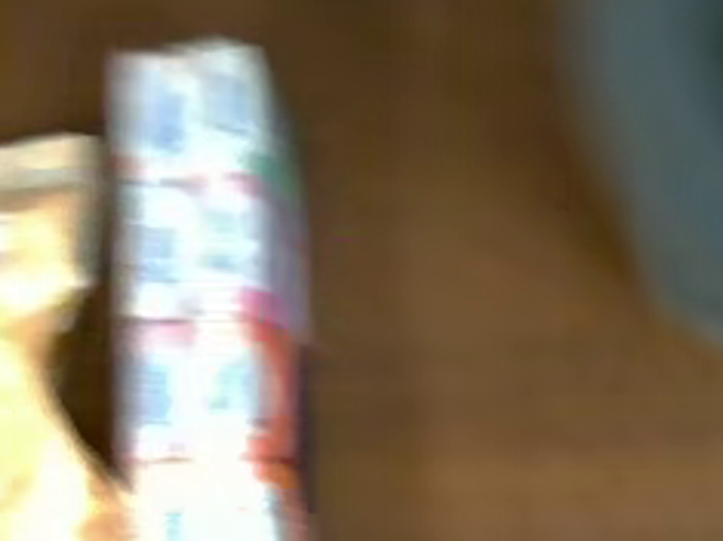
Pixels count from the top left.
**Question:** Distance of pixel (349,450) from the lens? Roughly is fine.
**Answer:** 43 centimeters

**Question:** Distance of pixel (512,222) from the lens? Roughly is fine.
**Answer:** 44 centimeters

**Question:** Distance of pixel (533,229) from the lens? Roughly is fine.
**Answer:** 44 centimeters

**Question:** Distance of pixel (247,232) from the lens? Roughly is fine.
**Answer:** 38 centimeters

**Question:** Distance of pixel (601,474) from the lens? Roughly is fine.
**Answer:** 42 centimeters

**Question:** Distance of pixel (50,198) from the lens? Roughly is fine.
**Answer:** 45 centimeters

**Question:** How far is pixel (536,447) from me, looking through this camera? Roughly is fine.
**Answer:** 42 centimeters

